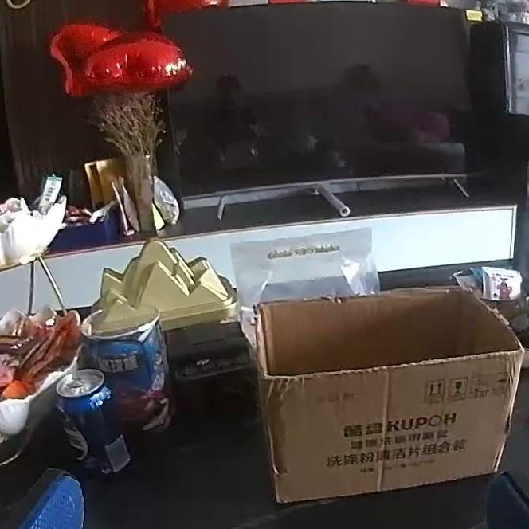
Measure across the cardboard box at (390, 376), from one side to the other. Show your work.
Actual span ≈ 21.1 cm
Edges: (383, 293), (401, 488)
Span in pixels = √((401 − 383)² + (488 − 293)²) = 196 px
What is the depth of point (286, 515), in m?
0.453
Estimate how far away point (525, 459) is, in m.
0.482
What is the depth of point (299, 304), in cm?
53.1
